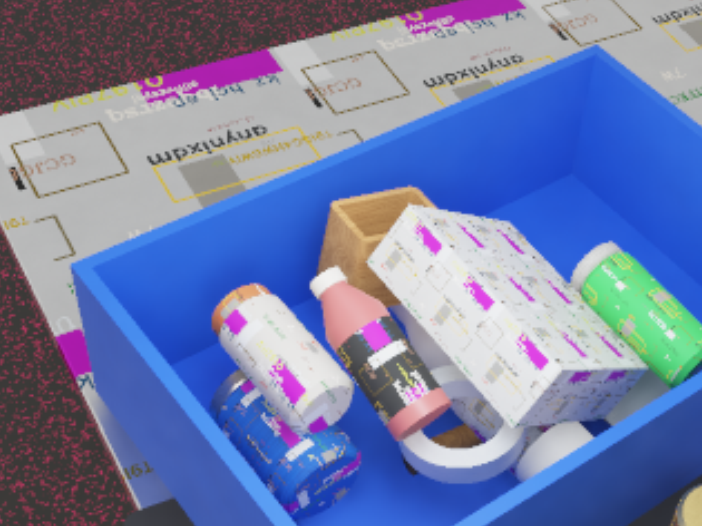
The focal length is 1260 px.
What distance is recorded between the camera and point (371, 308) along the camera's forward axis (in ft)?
3.43

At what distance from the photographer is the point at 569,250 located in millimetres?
1348

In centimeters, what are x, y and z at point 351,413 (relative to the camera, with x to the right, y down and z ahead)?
(0.0, 14.2, 118.7)

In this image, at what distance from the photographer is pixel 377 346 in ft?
3.38

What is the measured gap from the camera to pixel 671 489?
112.0cm

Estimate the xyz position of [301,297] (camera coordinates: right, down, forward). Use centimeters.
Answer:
(-4.8, 3.5, 127.9)

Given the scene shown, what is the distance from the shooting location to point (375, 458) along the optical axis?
3.778 feet

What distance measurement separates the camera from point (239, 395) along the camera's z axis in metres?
1.10

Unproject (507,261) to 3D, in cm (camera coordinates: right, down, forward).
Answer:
(14.0, -0.1, 112.0)

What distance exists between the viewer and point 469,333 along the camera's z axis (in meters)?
1.04

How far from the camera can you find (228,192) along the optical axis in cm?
140.2

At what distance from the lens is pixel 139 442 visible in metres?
1.15
